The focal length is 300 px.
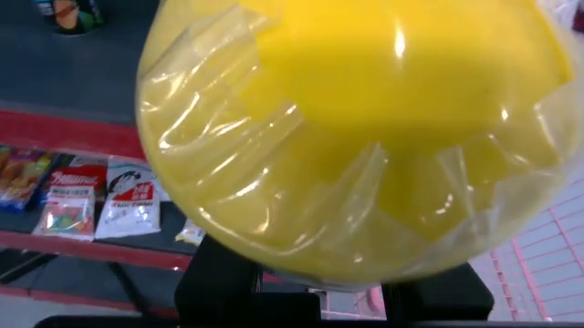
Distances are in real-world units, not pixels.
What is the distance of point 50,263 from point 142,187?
0.616m

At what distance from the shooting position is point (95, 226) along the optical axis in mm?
670

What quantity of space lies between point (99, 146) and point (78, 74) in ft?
0.355

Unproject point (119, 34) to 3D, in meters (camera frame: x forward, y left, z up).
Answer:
(0.419, 0.238, 0.182)

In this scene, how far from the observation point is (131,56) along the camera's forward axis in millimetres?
388

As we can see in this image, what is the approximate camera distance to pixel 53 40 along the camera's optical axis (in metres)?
0.400

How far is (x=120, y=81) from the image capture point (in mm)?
356

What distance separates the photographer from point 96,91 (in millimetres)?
342

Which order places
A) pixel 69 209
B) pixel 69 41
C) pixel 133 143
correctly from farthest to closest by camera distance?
pixel 69 209
pixel 69 41
pixel 133 143

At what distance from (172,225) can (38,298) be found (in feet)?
2.236

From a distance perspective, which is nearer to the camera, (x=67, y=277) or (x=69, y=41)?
(x=69, y=41)

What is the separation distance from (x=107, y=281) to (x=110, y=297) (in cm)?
5.5

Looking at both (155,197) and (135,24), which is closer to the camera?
(135,24)

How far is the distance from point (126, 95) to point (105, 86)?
0.104ft

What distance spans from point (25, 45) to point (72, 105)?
152 millimetres

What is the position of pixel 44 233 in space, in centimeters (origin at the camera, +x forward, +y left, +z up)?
(65.9, 53.9, -15.2)

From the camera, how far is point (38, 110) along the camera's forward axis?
0.320 metres

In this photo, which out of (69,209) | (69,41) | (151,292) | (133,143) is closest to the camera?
(133,143)

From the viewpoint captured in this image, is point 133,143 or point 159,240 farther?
point 159,240

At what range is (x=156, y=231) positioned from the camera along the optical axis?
2.216 feet

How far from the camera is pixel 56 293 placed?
960mm

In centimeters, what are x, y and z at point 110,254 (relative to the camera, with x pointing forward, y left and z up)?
(67.7, 40.5, -20.3)

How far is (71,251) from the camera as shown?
0.676 meters
